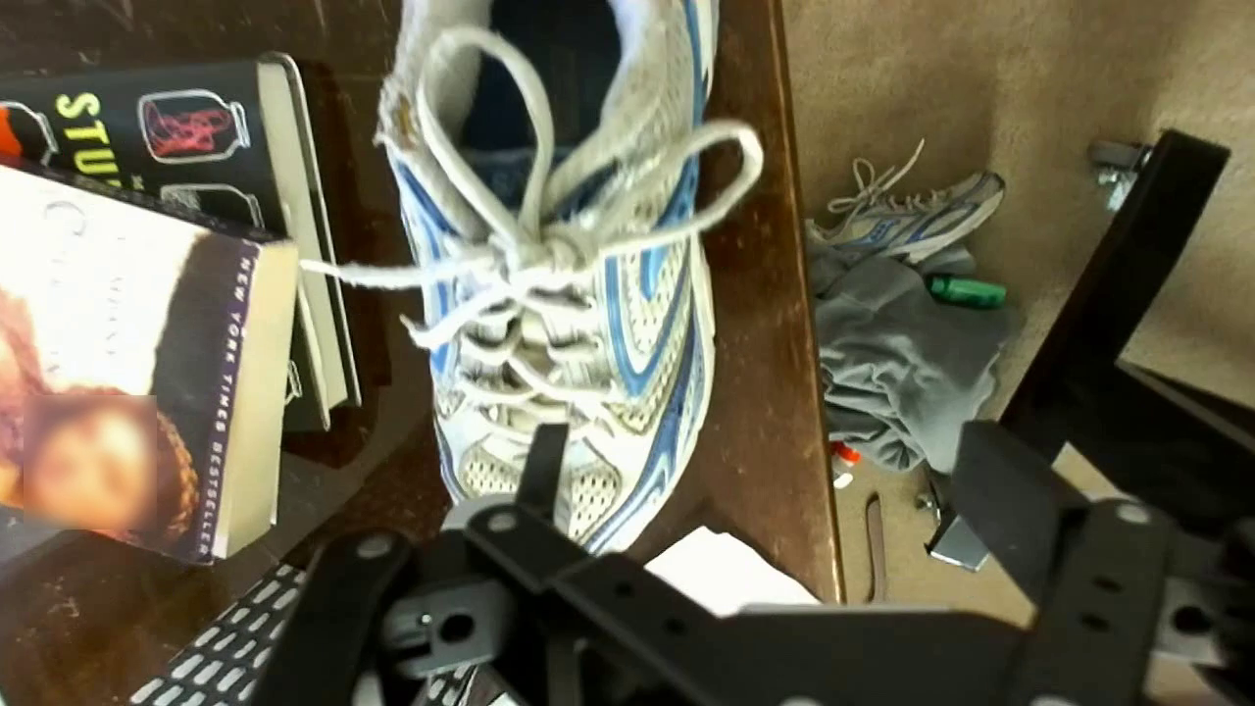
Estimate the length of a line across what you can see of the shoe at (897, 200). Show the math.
True span ~ 16.6 cm
Opposite edges: (853, 166), (951, 242)
Span in the image = sqrt((951 - 853)**2 + (242 - 166)**2) = 124 px
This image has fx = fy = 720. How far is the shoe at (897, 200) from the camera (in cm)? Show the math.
Depth = focal length * true span / span in the image = 720 * 16.6 / 124 = 96.4 cm
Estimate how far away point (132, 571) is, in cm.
37.5
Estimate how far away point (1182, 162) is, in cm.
80.3
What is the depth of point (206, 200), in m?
0.276
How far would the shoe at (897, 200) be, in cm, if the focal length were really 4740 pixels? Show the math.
Depth = focal length * true span / span in the image = 4740 * 16.6 / 124 = 634.5 cm
